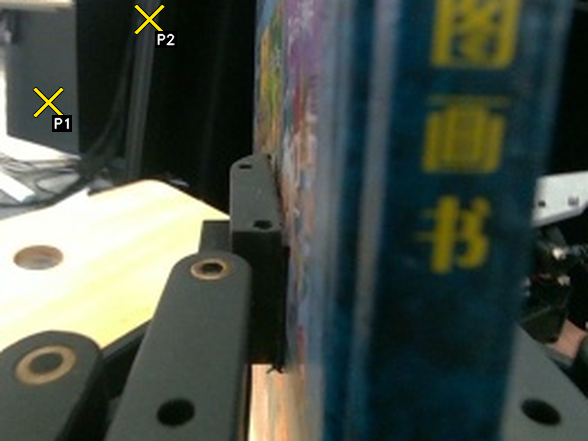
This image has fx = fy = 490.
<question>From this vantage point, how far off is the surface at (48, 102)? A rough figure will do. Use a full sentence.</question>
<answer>Looking through the camera, the surface at (48, 102) is about 1.8 m away.</answer>
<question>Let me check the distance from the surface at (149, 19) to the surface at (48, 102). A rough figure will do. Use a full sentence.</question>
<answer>The vector from the surface at (149, 19) to the surface at (48, 102) has a length of 0.6 m.</answer>
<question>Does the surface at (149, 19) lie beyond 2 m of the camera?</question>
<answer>no</answer>
